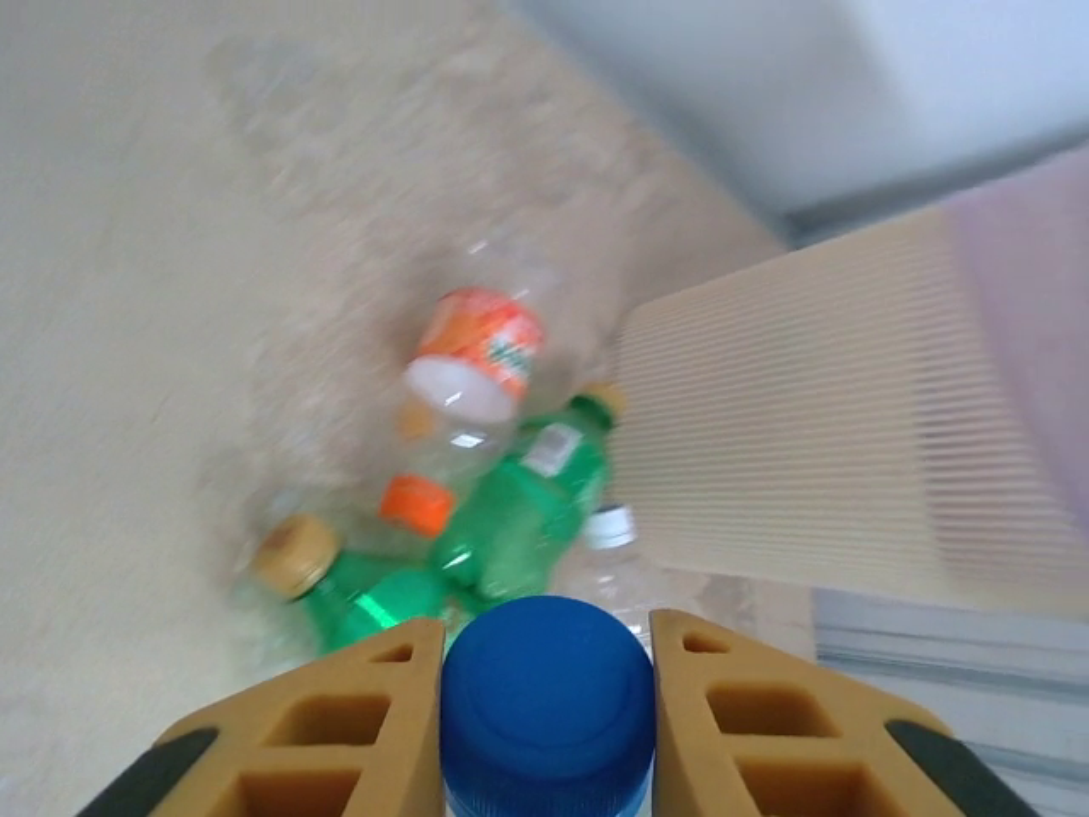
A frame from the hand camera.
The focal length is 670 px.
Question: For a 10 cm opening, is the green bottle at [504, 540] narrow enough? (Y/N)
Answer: Y

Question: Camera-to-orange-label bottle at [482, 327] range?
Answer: 31.4 cm

